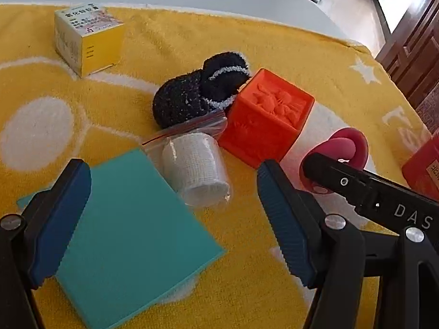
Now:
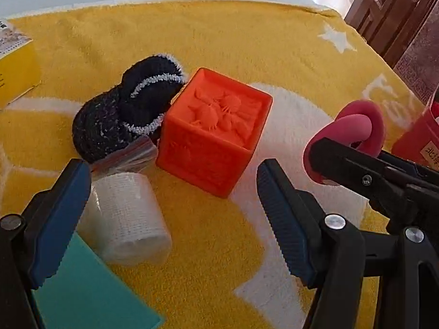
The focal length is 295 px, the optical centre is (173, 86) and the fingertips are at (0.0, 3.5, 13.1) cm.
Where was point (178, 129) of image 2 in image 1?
[245, 109]
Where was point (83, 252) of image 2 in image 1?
[164, 190]
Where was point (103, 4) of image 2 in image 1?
[173, 9]
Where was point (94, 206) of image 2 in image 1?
[171, 160]
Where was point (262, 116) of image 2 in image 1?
[306, 111]
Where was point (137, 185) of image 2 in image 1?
[210, 145]
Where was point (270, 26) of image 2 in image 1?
[310, 52]
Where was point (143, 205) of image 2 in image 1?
[214, 161]
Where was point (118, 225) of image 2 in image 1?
[193, 173]
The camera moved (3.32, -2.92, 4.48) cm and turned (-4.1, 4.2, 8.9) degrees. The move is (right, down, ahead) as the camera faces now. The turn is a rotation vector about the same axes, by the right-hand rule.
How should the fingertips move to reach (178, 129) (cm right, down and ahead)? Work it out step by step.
Same point in image 1: (245, 109)
Lens distortion: small
Corrected for the turn = (245, 109) rotated by (4.1, -4.2, -8.9) degrees = (223, 78)
Shift in y = 78 - 129 = -51 px
Pixels from centre = 78 - 86 = -8 px
Depth = (focal length * move down - pixels from centre * move ahead) / shift = (295 * (-2.92) - (-8) * 4.48) / (-51) = (-861.4 - (-35.84)) / (-51) = -825.56 / (-51) = 16.2 cm
Right of the camera = (x - centre x) * depth / focal length = (178 - 173) * 16.2 / 295 = 0.3 cm
Down from the camera = (y - centre y) * depth / focal length = (129 - 86) * 16.2 / 295 = 2.4 cm
From the fingertips = (right, down, depth) - fingertips = (0.3, 2.4, 16.2) - (0.0, 3.5, 13.1) = (0.3, -1.1, 3.1) cm
Is that point where the fingertips would close? no
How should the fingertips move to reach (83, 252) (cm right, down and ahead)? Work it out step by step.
Same point in image 1: (164, 190)
Lens distortion: too large to triangulate
Estimated depth ≈ 11.6 cm
Right of the camera ≈ -4.2 cm
Down from the camera ≈ 7.7 cm
From the fingertips = (right, down, depth) - fingertips = (-4.2, 7.7, 11.6) - (0.0, 3.5, 13.1) = (-4.2, 4.2, -1.5) cm
Is that point where the fingertips would close? no
